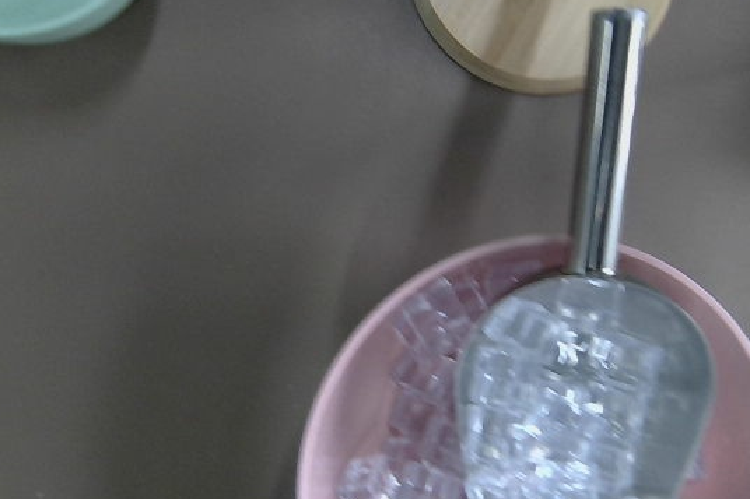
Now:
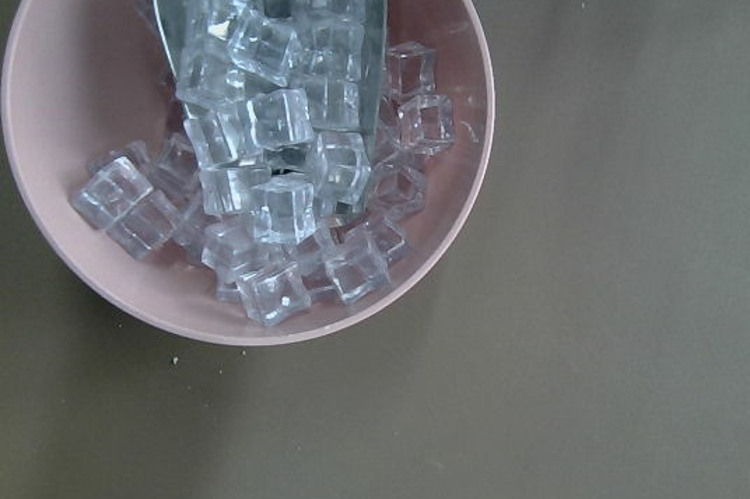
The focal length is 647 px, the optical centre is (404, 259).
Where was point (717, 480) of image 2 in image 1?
out of view
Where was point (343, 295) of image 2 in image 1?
out of view
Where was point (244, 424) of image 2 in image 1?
out of view
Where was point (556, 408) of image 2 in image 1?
out of view
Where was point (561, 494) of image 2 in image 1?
out of view
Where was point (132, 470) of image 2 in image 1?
out of view
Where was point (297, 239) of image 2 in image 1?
out of view
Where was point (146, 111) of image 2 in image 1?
[378, 408]
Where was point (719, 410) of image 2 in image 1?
out of view
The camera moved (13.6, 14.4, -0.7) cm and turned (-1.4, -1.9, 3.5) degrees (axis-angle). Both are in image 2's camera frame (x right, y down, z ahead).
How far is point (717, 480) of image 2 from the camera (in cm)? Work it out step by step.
Same point in image 1: out of view, so can't triangulate
Depth ≈ 37.9 cm
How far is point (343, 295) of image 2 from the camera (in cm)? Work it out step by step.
Same point in image 1: out of view, so can't triangulate
Depth ≈ 29.2 cm
